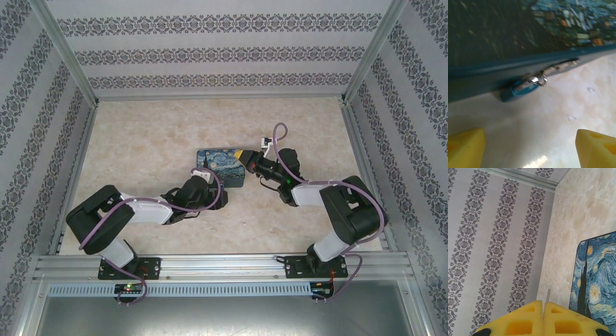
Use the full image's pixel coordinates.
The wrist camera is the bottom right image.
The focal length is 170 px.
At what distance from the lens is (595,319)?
173mm

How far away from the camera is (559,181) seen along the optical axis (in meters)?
0.775

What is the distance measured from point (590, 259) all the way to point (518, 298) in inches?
23.61

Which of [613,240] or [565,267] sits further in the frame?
[565,267]

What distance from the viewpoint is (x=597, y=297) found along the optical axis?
177mm

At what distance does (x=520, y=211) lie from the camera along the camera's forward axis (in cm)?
78.1

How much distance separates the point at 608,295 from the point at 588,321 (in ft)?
0.347

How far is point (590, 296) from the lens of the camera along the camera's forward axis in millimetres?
191

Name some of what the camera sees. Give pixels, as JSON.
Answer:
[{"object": "key", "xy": [548, 296]}]

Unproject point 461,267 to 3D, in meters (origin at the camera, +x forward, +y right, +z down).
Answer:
(0.716, -0.291, 0.062)

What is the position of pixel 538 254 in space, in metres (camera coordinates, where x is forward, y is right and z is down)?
(0.784, 0.032, 0.011)

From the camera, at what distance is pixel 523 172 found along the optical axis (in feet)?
2.488

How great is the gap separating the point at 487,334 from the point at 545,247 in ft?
2.194

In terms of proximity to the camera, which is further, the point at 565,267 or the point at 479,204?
the point at 479,204

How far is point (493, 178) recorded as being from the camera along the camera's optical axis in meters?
0.762

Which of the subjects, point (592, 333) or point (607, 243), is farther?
point (607, 243)

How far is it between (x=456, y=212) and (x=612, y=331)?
737mm

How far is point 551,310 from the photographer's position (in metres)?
0.081
